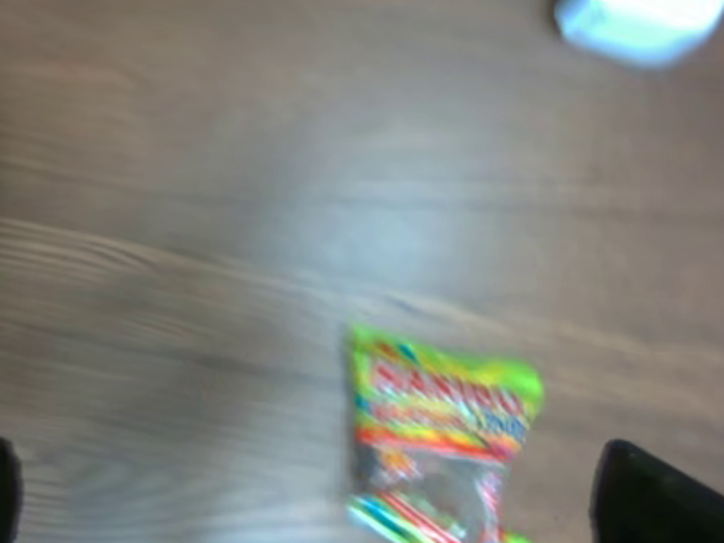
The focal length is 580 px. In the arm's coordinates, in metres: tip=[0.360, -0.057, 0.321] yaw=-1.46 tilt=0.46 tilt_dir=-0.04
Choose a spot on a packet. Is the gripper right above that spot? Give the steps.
Packet: pixel (449, 406)
Going straight down, the gripper lands at: (263, 313)
Offset right in the picture ≈ 0.140 m
Offset up in the picture ≈ -0.069 m
Picture right, in the arm's axes = (cos(yaw), sin(yaw)) = (cos(-1.46), sin(-1.46)) = (0.111, -0.994)
Picture up, in the arm's axes = (-sin(yaw), cos(yaw)) = (0.994, 0.111)
Move = offset right · picture right + offset up · picture up = 0.140 · (0.111, -0.994) + (-0.069) · (0.994, 0.111) = (-0.053, -0.147) m
Target = tip + move = (0.360, -0.057) + (-0.053, -0.147) = (0.307, -0.204) m
Distance to move = √((-0.053)² + (-0.147)²) = 0.156 m
Lined up (within 0.02 m)? 0.156 ≥ 0.02, so no
